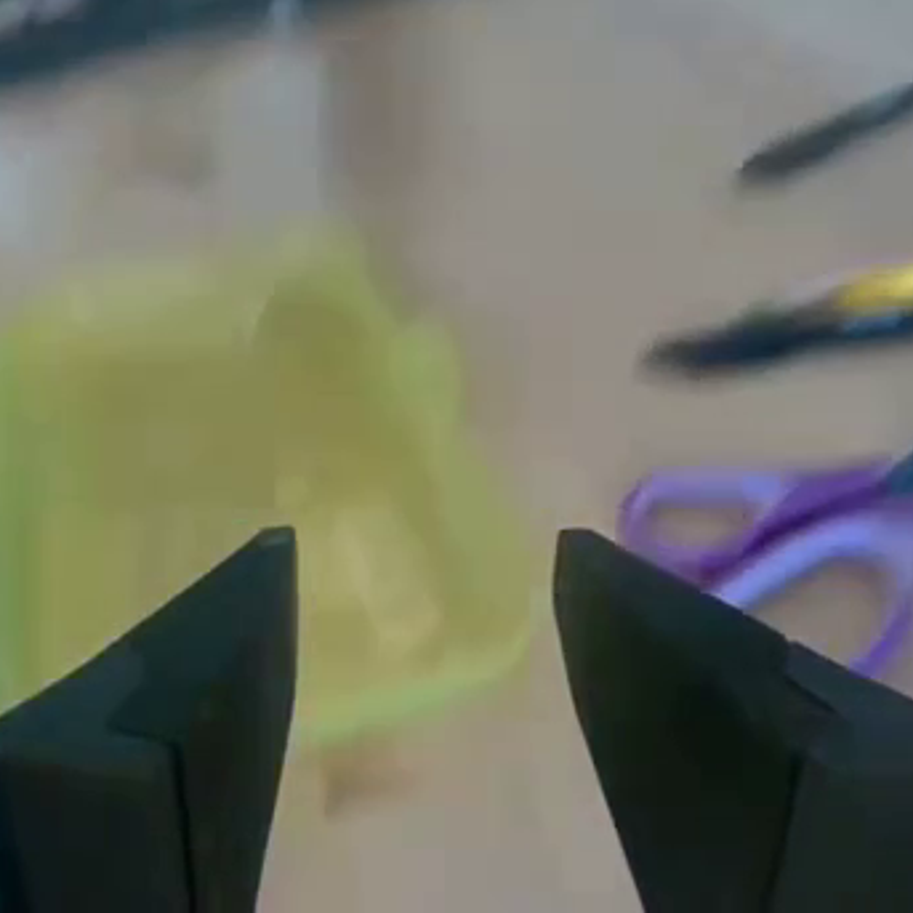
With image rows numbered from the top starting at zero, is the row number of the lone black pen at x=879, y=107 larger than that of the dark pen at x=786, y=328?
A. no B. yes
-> A
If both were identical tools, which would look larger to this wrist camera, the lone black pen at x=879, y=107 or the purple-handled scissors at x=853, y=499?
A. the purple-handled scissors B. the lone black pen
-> A
